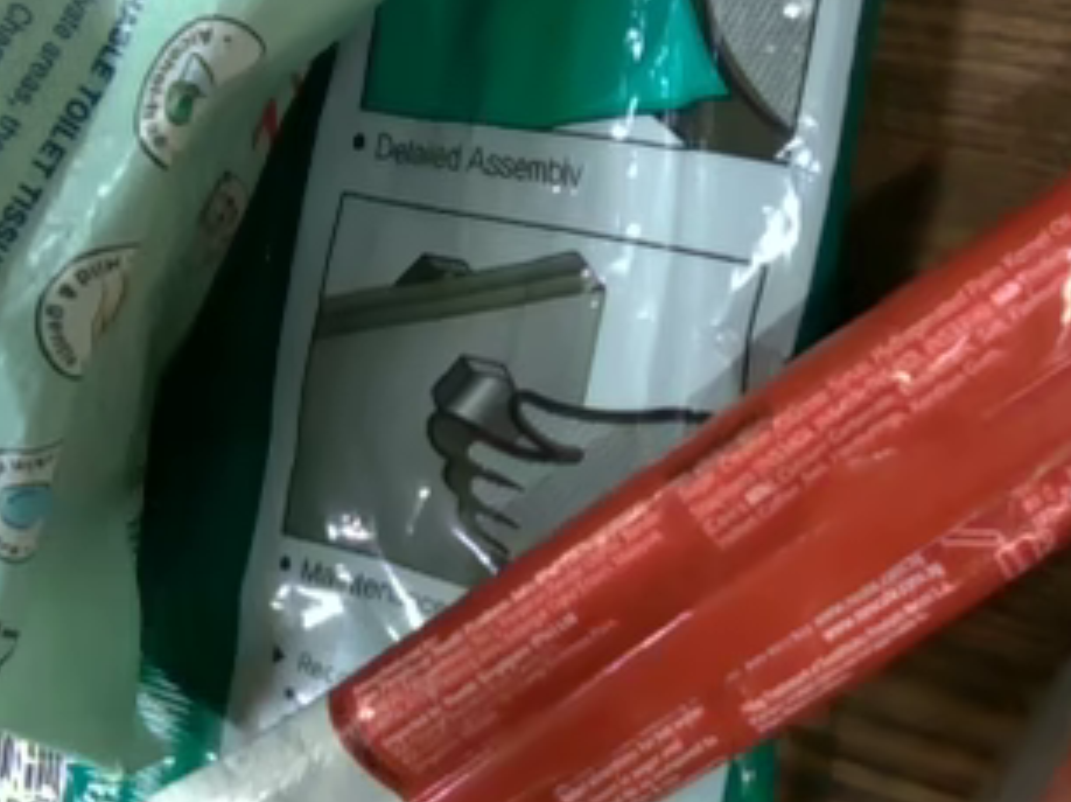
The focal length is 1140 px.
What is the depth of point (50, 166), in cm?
8.7
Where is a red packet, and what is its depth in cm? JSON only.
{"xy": [946, 453], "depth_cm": 9.8}
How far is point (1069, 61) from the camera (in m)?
0.109
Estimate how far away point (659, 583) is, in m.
0.103
